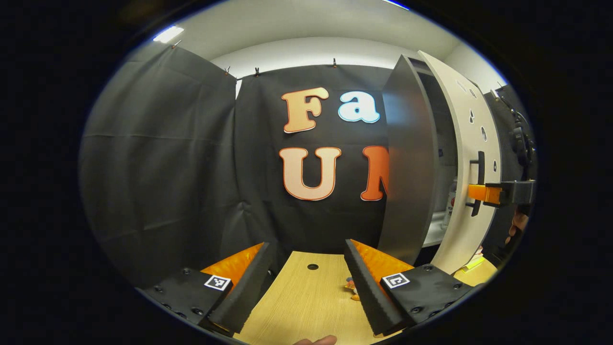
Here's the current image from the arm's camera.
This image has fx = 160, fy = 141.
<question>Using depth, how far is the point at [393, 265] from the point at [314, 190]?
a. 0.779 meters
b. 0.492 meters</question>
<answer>a. 0.779 meters</answer>
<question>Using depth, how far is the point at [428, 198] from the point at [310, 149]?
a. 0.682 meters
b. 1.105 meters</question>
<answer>a. 0.682 meters</answer>
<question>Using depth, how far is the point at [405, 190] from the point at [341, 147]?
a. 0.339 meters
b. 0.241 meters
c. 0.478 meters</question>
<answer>c. 0.478 meters</answer>
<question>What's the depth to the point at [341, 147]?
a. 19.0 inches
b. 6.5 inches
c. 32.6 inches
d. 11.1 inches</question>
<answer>c. 32.6 inches</answer>
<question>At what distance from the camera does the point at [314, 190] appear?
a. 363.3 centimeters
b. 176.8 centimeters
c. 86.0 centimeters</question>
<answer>c. 86.0 centimeters</answer>
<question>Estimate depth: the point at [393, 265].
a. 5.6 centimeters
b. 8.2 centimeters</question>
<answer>b. 8.2 centimeters</answer>
